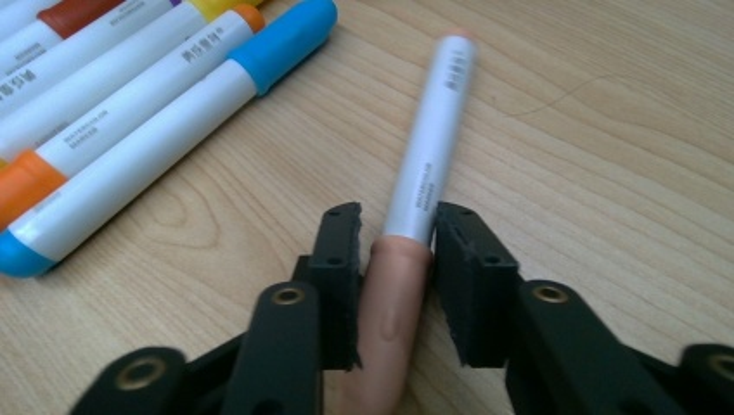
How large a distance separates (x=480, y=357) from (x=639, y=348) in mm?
61

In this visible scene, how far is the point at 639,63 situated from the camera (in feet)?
0.488

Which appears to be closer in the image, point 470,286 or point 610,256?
point 470,286

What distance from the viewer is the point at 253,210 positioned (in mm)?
120

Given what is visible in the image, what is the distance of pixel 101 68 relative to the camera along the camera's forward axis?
4.99 inches

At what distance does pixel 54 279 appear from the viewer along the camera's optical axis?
0.362ft

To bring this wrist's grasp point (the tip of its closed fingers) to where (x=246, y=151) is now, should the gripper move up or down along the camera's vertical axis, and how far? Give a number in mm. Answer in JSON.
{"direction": "up", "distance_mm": 26}

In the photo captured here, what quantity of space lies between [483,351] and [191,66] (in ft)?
0.419

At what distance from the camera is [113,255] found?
11.3 cm

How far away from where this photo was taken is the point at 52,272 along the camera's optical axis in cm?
11.1

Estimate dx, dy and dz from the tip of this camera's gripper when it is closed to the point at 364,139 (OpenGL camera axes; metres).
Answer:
(-0.010, 0.031, -0.020)

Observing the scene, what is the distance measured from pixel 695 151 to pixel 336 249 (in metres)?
0.137

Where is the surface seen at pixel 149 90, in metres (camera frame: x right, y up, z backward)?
(-0.072, 0.039, -0.125)

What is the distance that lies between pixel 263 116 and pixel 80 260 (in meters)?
0.073

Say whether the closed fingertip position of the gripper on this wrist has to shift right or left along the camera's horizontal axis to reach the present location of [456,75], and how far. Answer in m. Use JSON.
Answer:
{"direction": "right", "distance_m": 0.023}

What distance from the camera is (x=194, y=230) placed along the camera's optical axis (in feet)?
0.384

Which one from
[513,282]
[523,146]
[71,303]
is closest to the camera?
[513,282]

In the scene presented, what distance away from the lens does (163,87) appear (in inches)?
4.97

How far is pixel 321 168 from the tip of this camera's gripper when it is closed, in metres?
0.035

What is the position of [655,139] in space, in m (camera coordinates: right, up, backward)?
(0.103, 0.024, -0.133)

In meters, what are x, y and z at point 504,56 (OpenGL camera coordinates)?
(0.055, 0.061, -0.150)

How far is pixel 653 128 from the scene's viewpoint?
0.135 m

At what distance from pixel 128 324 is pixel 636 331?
14.2 cm

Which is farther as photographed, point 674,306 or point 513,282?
point 674,306

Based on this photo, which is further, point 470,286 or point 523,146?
point 523,146

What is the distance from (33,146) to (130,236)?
4.0 centimetres

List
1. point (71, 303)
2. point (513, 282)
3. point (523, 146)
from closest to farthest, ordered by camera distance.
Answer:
point (513, 282), point (71, 303), point (523, 146)
